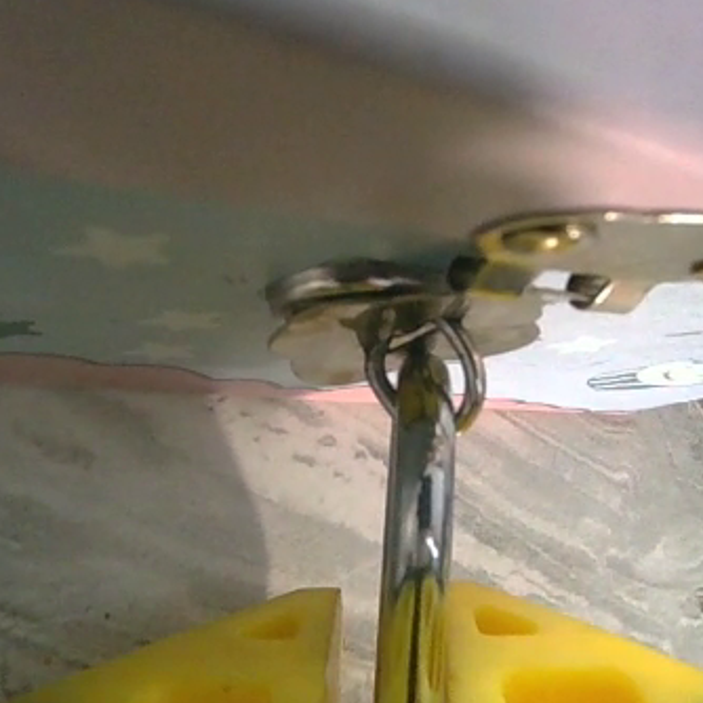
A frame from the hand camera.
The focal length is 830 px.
lateral correction for the padlock at (415,510) (m): 0.003 to the right
L/R offset to the hasp at (527,259) (m): 0.008 to the right
distance from camera to the hasp at (527,259) (m): 0.049
